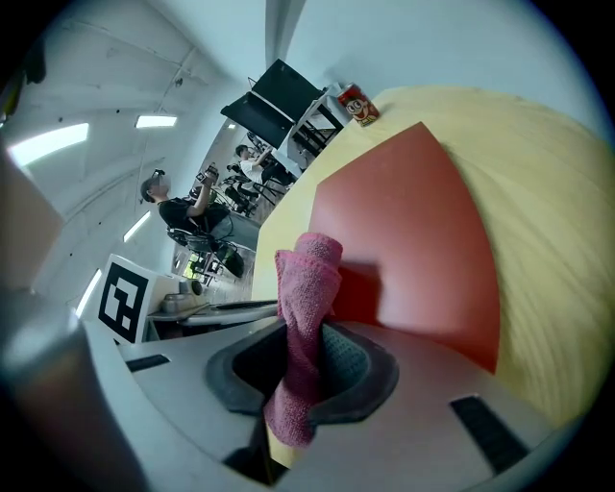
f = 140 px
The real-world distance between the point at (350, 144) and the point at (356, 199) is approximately 21.0 cm.
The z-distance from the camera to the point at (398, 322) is 7.6 cm.
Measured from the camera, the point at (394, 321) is 7.8 cm away.
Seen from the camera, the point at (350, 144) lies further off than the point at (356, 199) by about 12.6 cm.
